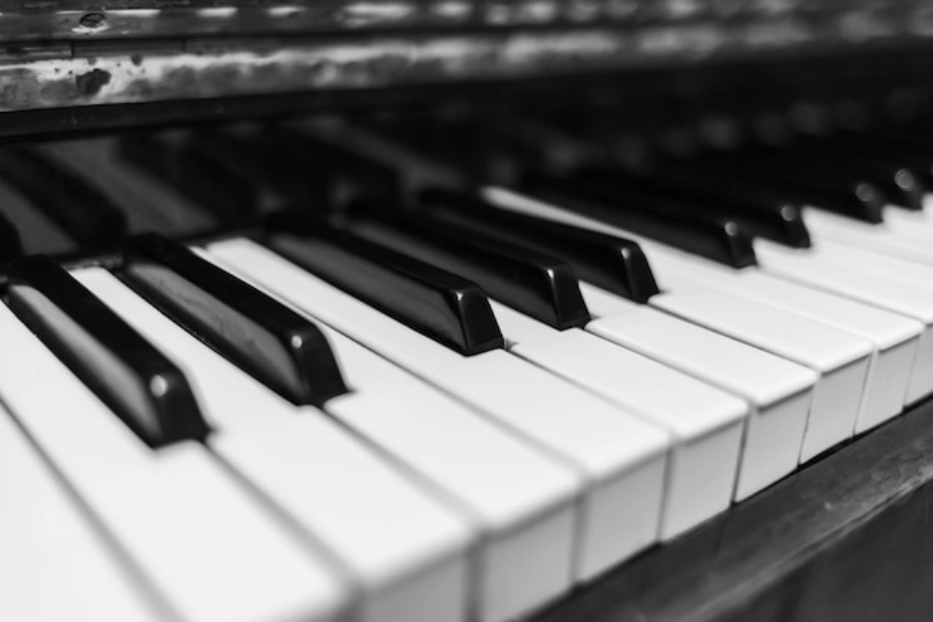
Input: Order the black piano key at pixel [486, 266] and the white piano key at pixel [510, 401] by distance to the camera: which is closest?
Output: white piano key
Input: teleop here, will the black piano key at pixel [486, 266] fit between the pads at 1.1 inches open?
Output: yes
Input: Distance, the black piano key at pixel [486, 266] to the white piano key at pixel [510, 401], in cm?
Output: 8.1
